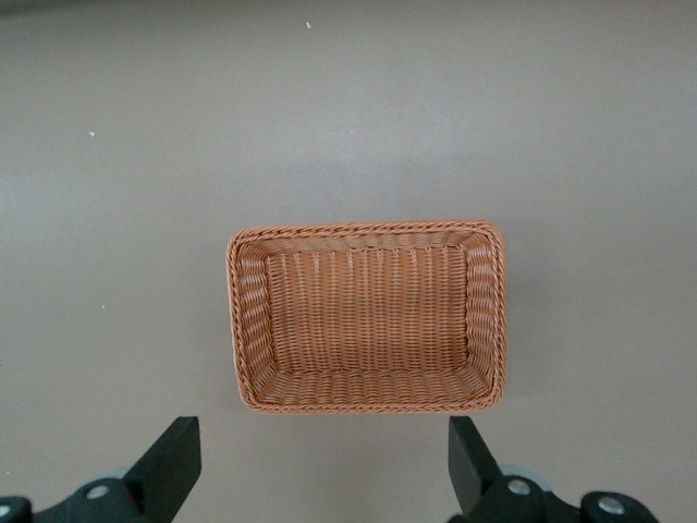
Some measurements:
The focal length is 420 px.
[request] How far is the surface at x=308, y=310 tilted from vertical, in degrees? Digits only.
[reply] 89
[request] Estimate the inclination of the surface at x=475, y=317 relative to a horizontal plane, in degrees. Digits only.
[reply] 67
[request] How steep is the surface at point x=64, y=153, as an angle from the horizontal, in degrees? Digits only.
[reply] 0
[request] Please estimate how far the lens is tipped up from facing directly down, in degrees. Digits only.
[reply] 7
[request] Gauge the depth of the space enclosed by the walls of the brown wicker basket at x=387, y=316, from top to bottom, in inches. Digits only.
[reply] 2.5
